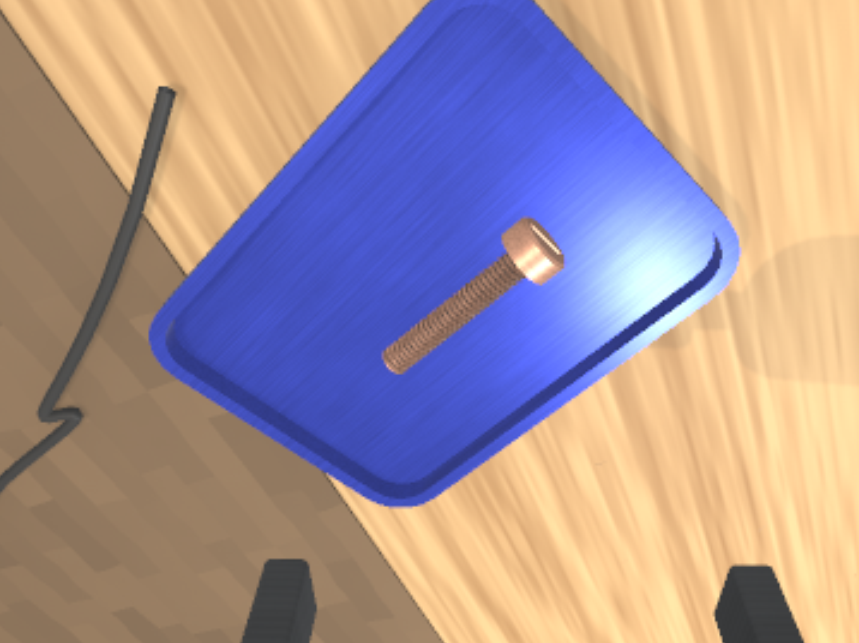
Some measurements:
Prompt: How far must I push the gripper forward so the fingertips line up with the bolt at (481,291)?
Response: Looks like 0.089 metres.

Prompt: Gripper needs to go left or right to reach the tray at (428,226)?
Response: Looks like left.

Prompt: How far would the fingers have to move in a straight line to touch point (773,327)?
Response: Around 0.141 metres, I'd say.

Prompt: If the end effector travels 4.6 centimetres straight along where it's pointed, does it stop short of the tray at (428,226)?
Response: yep

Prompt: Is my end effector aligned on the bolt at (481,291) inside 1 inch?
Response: yep

